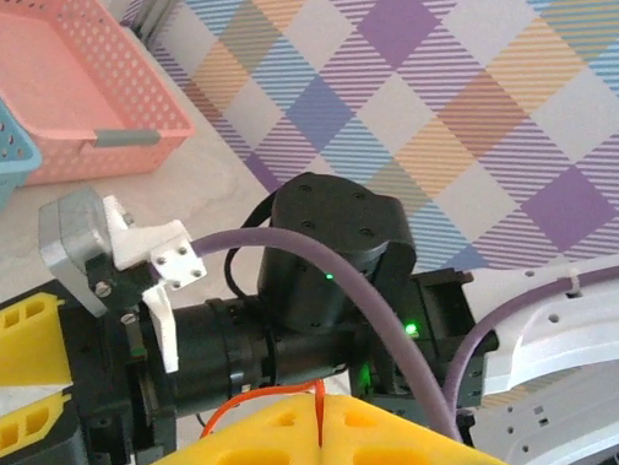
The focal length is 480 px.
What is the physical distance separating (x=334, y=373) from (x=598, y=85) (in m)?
0.54

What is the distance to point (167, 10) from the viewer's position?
82.6cm

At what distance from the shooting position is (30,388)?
14.04 inches

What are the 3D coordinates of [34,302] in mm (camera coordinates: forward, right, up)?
(244, -139, -35)

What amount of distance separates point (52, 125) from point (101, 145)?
11.9 centimetres

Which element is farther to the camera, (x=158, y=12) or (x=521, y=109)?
(x=158, y=12)

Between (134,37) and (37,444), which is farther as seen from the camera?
(134,37)

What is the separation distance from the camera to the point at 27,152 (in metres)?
0.39

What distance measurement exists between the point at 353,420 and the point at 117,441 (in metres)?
0.17

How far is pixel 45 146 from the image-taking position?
418 mm

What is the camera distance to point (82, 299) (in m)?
0.19

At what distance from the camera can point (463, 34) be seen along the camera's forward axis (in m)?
0.65

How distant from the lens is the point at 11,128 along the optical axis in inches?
15.60

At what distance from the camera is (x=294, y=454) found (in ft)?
0.22

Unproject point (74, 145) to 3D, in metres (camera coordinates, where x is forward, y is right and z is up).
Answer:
(0.444, -0.216, 0.080)

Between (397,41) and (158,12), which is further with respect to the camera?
(158,12)

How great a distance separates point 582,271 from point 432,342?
10.1 cm
